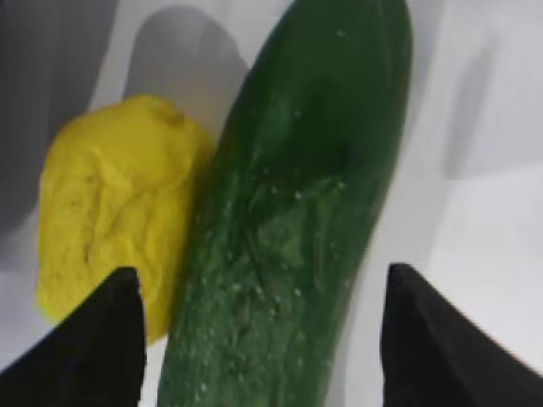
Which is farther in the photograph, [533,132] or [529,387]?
[533,132]

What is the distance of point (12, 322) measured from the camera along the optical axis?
27.4cm

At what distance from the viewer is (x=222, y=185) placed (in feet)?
0.558

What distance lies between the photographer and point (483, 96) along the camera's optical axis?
170mm

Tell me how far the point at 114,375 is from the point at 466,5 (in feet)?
0.425

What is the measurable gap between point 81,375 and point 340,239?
91mm

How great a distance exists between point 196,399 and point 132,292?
8.6cm

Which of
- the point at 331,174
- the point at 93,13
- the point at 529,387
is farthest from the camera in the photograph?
the point at 93,13

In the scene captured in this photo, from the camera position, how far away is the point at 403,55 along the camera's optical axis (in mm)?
159

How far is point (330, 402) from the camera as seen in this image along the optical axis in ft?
0.704

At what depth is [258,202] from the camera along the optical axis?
6.33 inches

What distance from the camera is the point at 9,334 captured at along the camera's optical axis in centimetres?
27.7

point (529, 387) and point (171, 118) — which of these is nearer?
point (529, 387)

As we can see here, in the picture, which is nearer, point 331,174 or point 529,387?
point 529,387

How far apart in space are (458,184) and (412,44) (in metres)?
0.043

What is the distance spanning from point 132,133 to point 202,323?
58mm

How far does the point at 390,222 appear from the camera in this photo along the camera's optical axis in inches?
7.46

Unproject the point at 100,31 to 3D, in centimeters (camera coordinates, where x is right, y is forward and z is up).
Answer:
(-6.0, 21.7, 6.0)

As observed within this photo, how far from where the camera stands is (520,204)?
17.3cm

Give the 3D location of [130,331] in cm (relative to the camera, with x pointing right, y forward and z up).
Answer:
(-2.4, 10.8, -2.2)

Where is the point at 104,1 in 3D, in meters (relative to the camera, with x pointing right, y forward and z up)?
(-0.057, 0.213, 0.069)

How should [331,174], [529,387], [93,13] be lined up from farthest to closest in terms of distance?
[93,13] > [331,174] > [529,387]

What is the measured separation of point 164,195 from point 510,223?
0.319 feet
